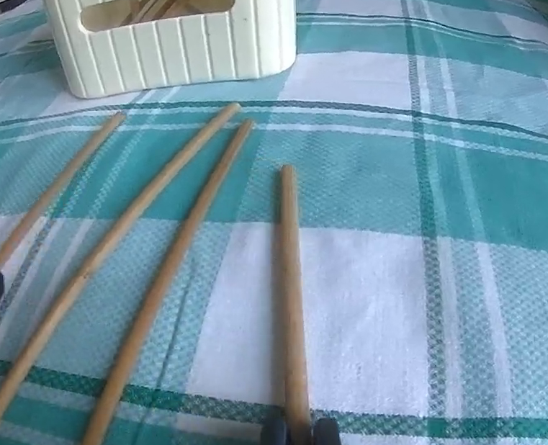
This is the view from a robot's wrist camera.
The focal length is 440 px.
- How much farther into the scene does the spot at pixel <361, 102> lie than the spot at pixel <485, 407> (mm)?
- The depth of the spot at pixel <361, 102> exceeds that of the spot at pixel <485, 407> by 127 mm.
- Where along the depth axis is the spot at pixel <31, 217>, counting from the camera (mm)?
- The picture puts the spot at pixel <31, 217> at a depth of 196 mm.
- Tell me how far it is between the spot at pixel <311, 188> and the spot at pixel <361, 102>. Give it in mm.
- The direct distance between the spot at pixel <311, 188> and the spot at pixel <361, 102> works out to 82 mm.
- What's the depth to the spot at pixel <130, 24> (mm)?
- The spot at pixel <130, 24> is at a depth of 244 mm.
